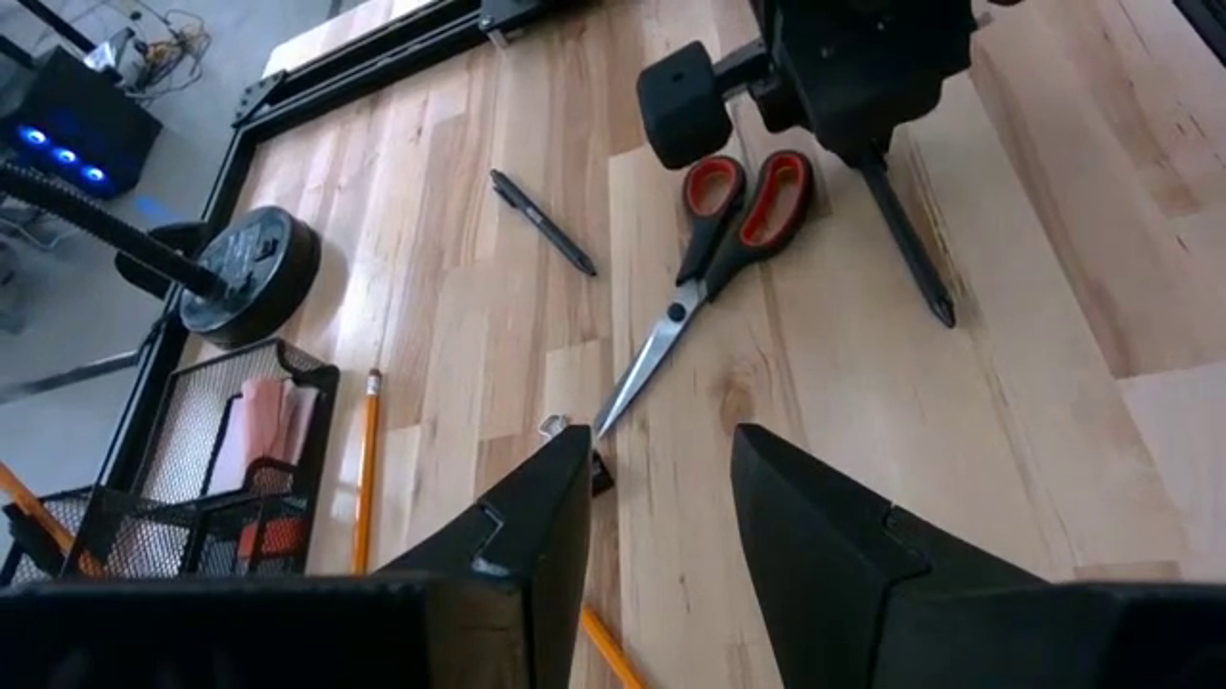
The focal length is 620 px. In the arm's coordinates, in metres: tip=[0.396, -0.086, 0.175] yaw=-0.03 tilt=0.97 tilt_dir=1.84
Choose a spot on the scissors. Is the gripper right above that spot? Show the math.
Scissors: pixel (721, 251)
Going straight down, the gripper lands at: (826, 614)
Error right in the image ≈ -0.023 m
Error up in the image ≈ 0.190 m
Image right, in the arm's axes = (cos(yaw), sin(yaw)) = (cos(-0.03), sin(-0.03)) = (1.000, -0.030)
Image up, in the arm's axes = (-sin(yaw), cos(yaw)) = (0.030, 1.000)
Move = error right * image right + error up * image up = -0.023 * (1.000, -0.030) + 0.190 * (0.030, 1.000) = (-0.017, 0.191) m
Target = tip + move = (0.396, -0.086) + (-0.017, 0.191) = (0.379, 0.105) m
Length of the move = sqrt((-0.017)^2 + 0.191^2) = 0.192 m
Lined up (within 0.02 m)? 0.192 >= 0.02, so no
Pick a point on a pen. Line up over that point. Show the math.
Pen: pixel (512, 194)
Going straight down, the gripper lands at: (826, 614)
Error right in the image ≈ -0.166 m
Error up in the image ≈ 0.289 m
Image right, in the arm's axes = (cos(yaw), sin(yaw)) = (cos(-0.03), sin(-0.03)) = (1.000, -0.030)
Image up, in the arm's axes = (-sin(yaw), cos(yaw)) = (0.030, 1.000)
Move = error right * image right + error up * image up = -0.166 * (1.000, -0.030) + 0.289 * (0.030, 1.000) = (-0.157, 0.294) m
Target = tip + move = (0.396, -0.086) + (-0.157, 0.294) = (0.239, 0.208) m
Length of the move = sqrt((-0.157)^2 + 0.294^2) = 0.333 m
Already lined up (within 0.02 m)? 0.333 >= 0.02, so no
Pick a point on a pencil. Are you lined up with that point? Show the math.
Pencil: pixel (372, 379)
Going straight down, the gripper lands at: (826, 614)
Error right in the image ≈ -0.267 m
Error up in the image ≈ 0.163 m
Image right, in the arm's axes = (cos(yaw), sin(yaw)) = (cos(-0.03), sin(-0.03)) = (1.000, -0.030)
Image up, in the arm's axes = (-sin(yaw), cos(yaw)) = (0.030, 1.000)
Move = error right * image right + error up * image up = -0.267 * (1.000, -0.030) + 0.163 * (0.030, 1.000) = (-0.262, 0.171) m
Target = tip + move = (0.396, -0.086) + (-0.262, 0.171) = (0.134, 0.085) m
Length of the move = sqrt((-0.262)^2 + 0.171^2) = 0.313 m
Lined up (within 0.02 m)? 0.313 >= 0.02, so no
